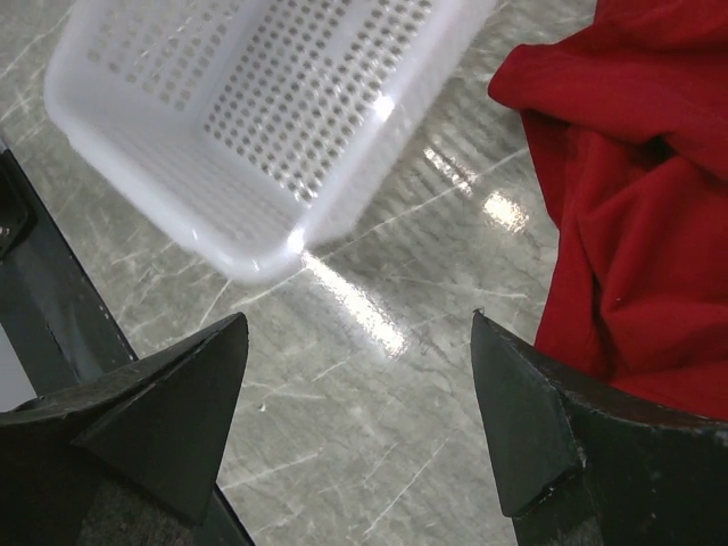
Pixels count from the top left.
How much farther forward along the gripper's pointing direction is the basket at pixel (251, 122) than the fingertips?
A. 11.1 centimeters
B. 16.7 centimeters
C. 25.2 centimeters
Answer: C
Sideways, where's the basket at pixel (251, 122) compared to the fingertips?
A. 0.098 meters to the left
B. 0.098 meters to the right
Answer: A
